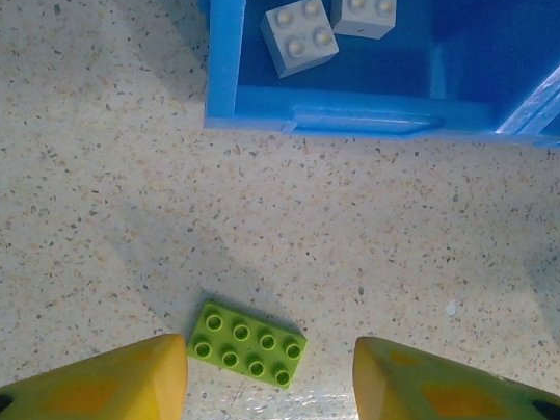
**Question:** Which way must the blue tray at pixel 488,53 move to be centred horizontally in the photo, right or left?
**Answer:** left

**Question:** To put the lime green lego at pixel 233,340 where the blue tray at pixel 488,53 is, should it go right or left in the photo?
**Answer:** right

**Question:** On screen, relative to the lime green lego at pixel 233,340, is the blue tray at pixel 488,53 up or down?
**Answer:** up

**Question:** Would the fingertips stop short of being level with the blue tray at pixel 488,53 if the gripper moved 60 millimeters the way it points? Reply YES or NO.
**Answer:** YES.

